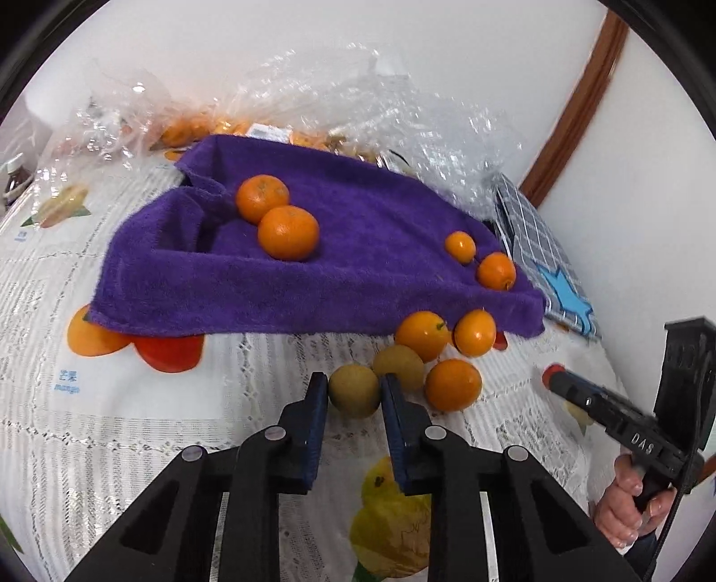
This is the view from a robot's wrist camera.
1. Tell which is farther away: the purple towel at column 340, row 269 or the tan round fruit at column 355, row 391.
the purple towel
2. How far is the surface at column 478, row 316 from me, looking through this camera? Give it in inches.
7.3 inches
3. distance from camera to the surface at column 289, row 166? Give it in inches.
10.2 inches
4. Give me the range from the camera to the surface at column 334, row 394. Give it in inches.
4.4 inches
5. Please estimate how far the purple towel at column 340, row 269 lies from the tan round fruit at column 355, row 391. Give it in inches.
2.5 inches
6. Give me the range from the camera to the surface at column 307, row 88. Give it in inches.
11.7 inches
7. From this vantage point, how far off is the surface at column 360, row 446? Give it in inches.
4.7 inches
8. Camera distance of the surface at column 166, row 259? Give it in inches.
4.0 inches
